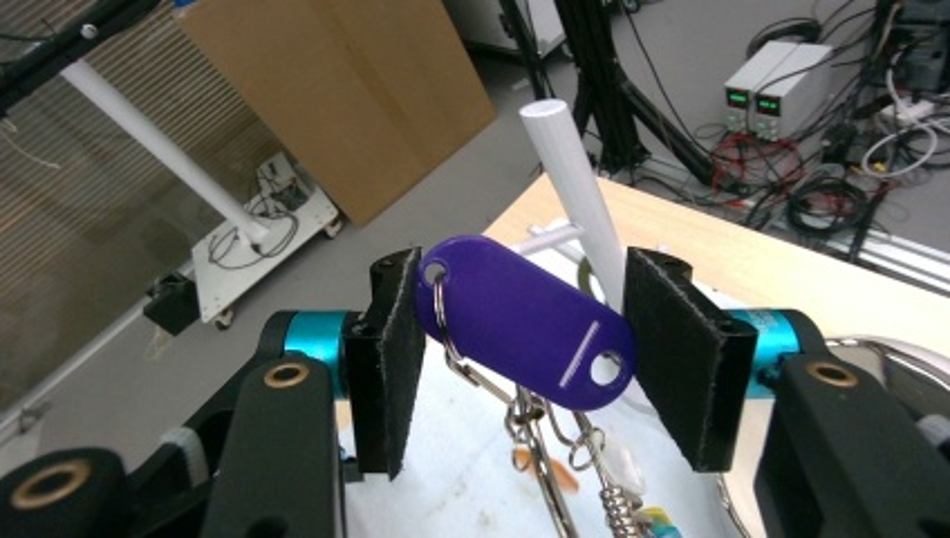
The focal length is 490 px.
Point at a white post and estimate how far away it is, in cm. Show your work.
Pixel: (576, 189)
Opposite edges: (566, 212), (601, 197)
Size in the image = √((601 − 566)² + (212 − 197)²) = 38 px
Actual size ≈ 1.8 cm
Distance from the camera = focal length × actual size ÷ size in the image = 490 × 1.8 ÷ 38 = 23.2 cm
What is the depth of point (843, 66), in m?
1.31
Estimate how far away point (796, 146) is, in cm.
125.0
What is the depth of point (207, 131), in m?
2.02
